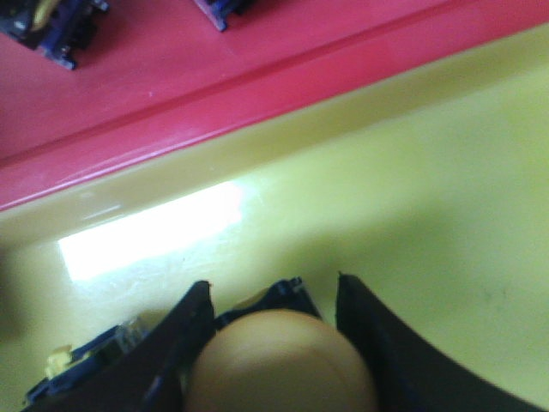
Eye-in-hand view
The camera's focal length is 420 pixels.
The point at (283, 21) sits 16.8 centimetres from the camera.
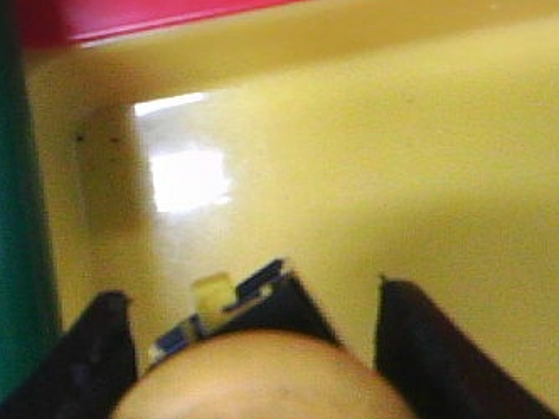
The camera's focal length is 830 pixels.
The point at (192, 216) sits 22.0 centimetres from the camera.
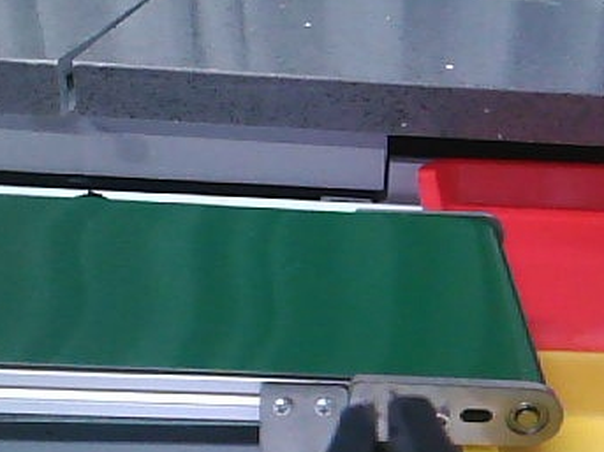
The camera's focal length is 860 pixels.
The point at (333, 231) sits 43.7 centimetres from the camera.
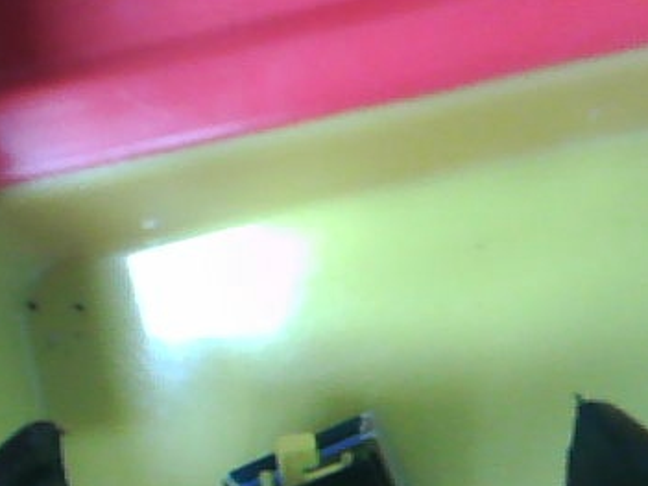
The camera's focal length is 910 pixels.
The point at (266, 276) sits 18.0 centimetres from the camera.
